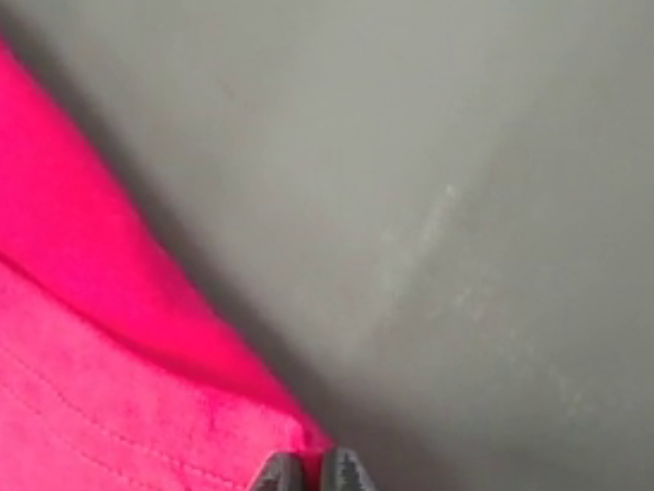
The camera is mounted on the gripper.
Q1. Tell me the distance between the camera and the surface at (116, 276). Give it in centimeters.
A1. 17.7 centimetres

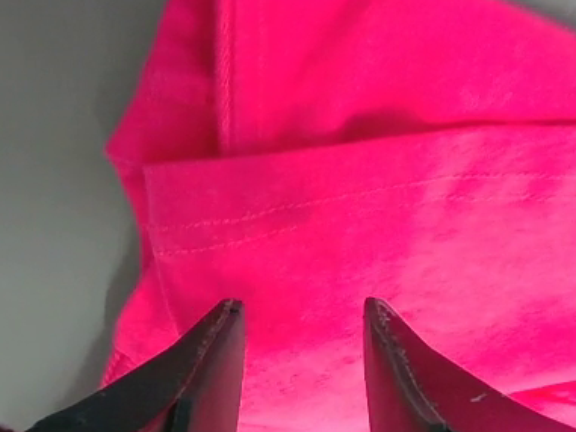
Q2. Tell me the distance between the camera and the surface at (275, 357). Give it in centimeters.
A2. 17.1 centimetres

